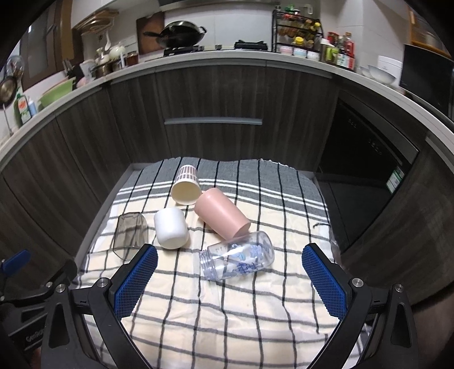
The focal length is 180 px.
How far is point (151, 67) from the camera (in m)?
0.69
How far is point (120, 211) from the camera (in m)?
0.41
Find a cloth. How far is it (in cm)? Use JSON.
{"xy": [268, 318], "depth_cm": 24.1}
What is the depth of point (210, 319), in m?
0.24
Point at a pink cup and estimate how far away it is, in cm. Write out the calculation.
Location: (213, 208)
Edges: (211, 227), (234, 204)
Apparent size = sqrt((234 - 211)**2 + (227 - 204)**2) = 33 px
True size ~ 6.5 cm
Depth = focal length * true size / apparent size = 180 * 6.5 / 33 = 35.5 cm
